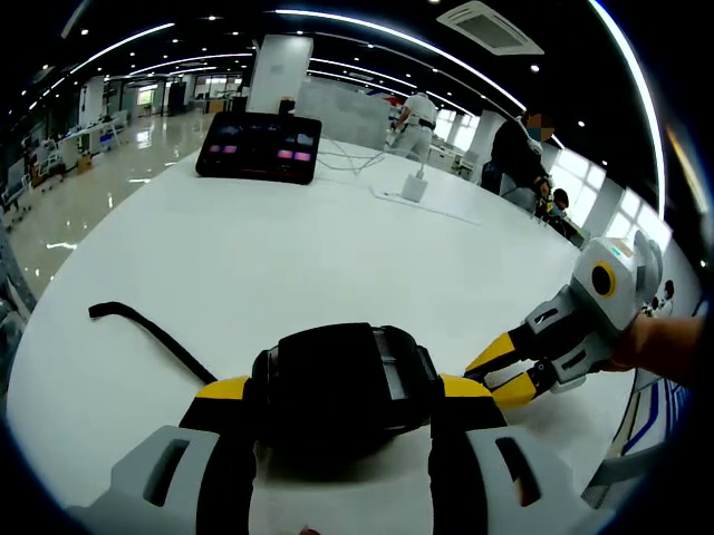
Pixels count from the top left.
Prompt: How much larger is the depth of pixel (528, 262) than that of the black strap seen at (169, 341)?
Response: about 32.5 centimeters

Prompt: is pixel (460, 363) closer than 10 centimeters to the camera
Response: no

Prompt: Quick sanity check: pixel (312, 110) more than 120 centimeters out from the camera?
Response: no

